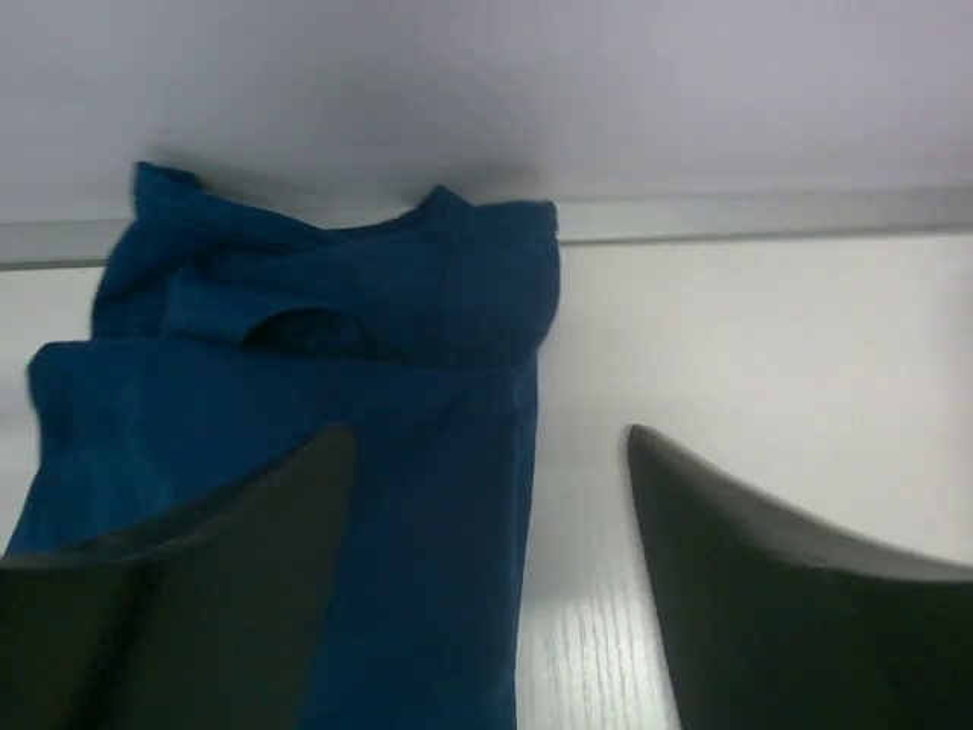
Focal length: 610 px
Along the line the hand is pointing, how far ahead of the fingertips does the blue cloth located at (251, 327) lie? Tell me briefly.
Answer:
About 3.6 inches.
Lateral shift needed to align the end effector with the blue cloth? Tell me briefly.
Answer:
Best guess: 3.9 inches to the left.
